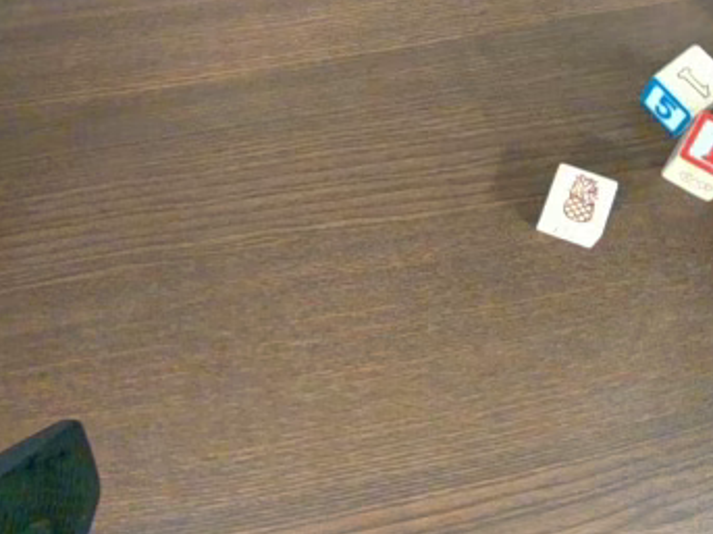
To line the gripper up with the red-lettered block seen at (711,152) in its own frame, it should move 14 cm to the right and 5 cm down.
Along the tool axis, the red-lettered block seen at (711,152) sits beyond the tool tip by 25 cm.
